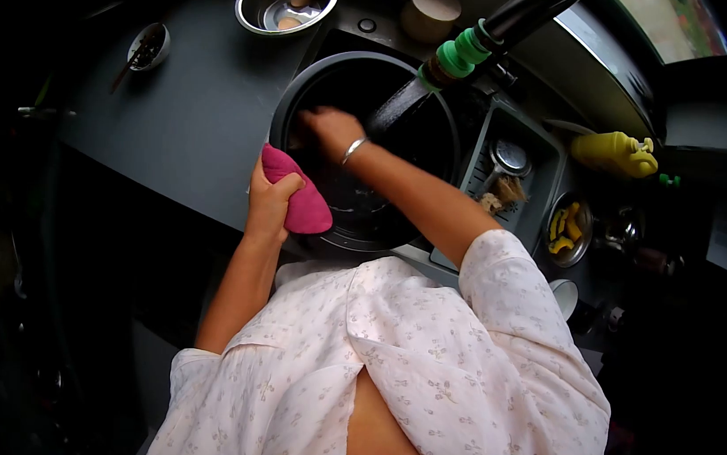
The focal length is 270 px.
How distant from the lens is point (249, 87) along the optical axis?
1.502 feet

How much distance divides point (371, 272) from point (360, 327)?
0.391ft

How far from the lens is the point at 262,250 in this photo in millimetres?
319

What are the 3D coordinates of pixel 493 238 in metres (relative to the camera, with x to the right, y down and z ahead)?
(0.138, 0.012, 0.266)

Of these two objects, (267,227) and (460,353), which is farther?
(267,227)

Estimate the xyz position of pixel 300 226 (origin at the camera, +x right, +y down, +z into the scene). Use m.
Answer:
(-0.081, -0.002, 0.345)

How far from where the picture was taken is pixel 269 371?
17.9 centimetres

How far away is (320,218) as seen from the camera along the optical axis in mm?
356

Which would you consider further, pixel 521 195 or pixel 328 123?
pixel 521 195

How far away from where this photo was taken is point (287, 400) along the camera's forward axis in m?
0.14

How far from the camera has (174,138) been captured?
491mm

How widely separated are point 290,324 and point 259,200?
16.2 centimetres

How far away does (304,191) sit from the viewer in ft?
1.16

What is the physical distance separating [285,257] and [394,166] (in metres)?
0.39

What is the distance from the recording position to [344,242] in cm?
38.5

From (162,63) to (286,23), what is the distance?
13.29 inches

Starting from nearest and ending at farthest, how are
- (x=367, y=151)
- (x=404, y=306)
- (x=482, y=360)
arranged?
(x=482, y=360), (x=404, y=306), (x=367, y=151)

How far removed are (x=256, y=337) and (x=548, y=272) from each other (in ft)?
2.10

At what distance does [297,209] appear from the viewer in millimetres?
335

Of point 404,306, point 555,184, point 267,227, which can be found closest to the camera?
point 404,306

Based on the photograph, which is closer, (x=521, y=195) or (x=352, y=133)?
(x=352, y=133)

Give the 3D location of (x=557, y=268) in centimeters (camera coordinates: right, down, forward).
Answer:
(46.8, 9.8, 53.0)

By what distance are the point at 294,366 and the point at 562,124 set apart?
2.300ft
